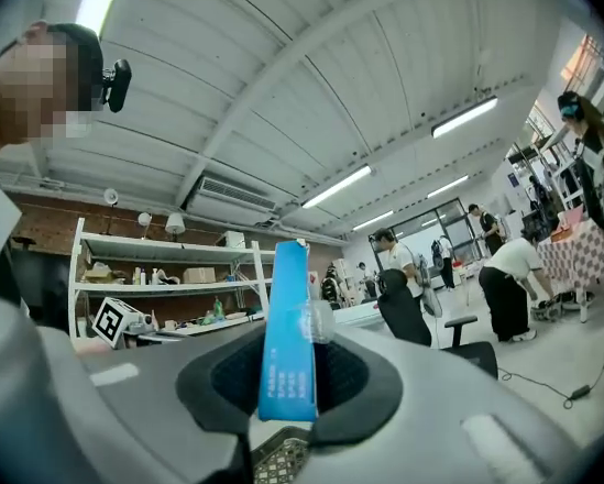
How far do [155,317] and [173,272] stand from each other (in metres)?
0.579

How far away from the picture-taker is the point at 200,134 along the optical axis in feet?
4.413

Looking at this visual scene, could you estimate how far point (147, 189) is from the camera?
5.556 feet

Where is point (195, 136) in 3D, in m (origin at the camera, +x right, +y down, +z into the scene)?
(-1.103, -1.099, 1.345)

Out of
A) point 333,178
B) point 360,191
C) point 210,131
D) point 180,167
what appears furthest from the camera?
point 360,191

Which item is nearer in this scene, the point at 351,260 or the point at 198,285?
the point at 198,285

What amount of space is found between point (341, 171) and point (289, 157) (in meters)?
0.958

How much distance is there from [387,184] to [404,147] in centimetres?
137.1

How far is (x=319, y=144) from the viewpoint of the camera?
76.24 inches

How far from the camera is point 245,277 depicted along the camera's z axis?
2343 mm

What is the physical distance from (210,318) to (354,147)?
9.116 feet

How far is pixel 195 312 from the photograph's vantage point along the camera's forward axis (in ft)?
5.734

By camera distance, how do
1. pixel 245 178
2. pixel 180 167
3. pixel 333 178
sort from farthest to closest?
pixel 333 178, pixel 245 178, pixel 180 167

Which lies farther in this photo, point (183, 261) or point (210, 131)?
point (183, 261)

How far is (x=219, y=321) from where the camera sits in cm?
148.2

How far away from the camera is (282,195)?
2832 mm

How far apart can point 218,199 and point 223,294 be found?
1329 millimetres

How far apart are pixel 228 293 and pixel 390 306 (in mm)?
2121

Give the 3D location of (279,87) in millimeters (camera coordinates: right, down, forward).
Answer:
(-180, -1390, 1142)

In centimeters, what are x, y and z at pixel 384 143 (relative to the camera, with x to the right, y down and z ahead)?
(124.3, -145.4, 210.7)

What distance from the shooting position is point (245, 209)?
232.8 centimetres

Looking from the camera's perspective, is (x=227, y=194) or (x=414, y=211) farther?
(x=414, y=211)

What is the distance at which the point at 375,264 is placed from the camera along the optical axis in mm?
5377
